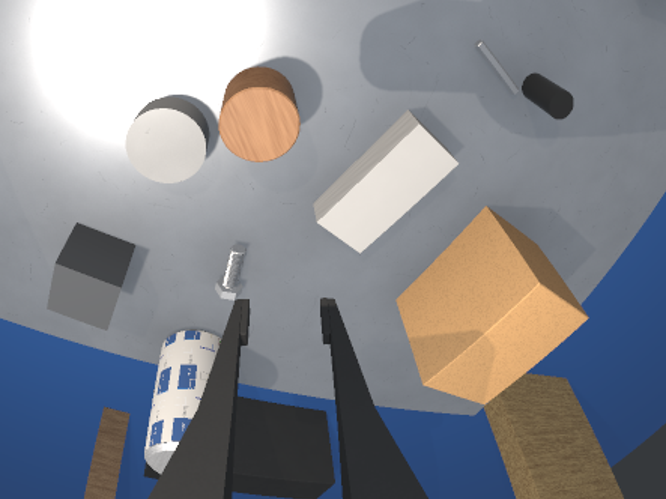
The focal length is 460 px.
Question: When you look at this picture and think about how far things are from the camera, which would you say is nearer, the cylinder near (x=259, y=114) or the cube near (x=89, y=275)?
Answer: cylinder

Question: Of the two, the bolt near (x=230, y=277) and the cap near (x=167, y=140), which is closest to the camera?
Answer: cap

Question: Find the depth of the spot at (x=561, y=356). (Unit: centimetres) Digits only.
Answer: 223.1

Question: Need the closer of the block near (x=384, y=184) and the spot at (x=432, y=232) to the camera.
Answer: block near (x=384, y=184)

